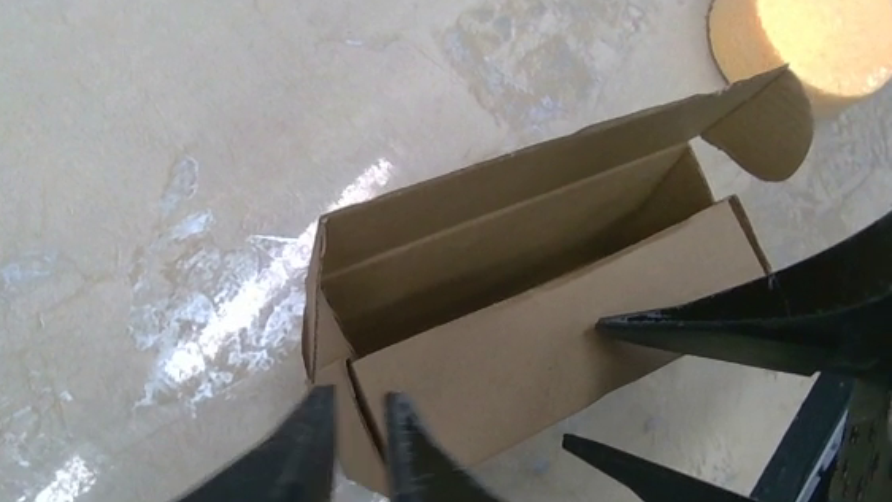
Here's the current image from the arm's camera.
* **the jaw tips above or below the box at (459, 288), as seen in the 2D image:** below
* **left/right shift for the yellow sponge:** right by 25.1 centimetres
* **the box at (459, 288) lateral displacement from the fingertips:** right by 3.8 centimetres
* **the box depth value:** 27.6 centimetres
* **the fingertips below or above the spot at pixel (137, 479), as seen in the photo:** above
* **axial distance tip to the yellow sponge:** 28.2 centimetres
